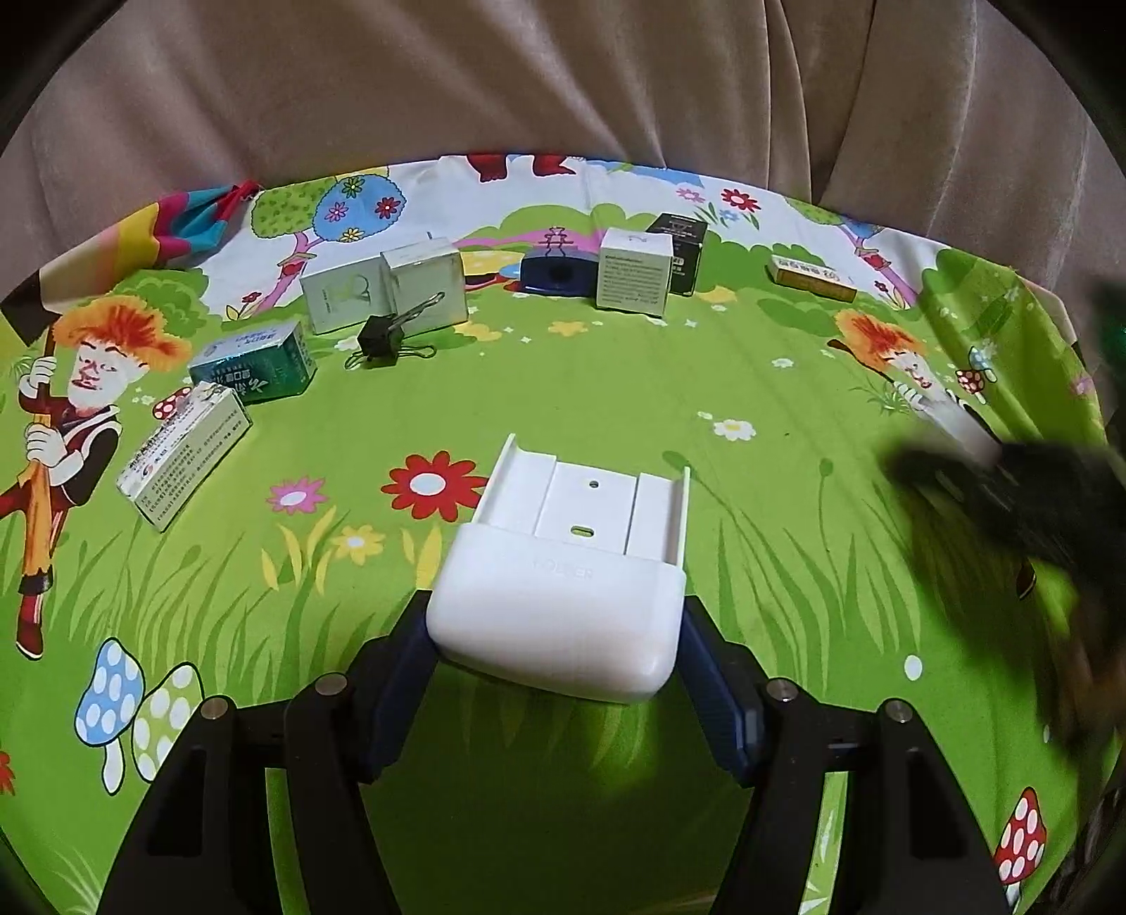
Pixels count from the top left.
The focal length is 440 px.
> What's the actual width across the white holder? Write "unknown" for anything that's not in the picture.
The white holder is approximately 0.059 metres in width.
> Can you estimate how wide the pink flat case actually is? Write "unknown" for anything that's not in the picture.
unknown
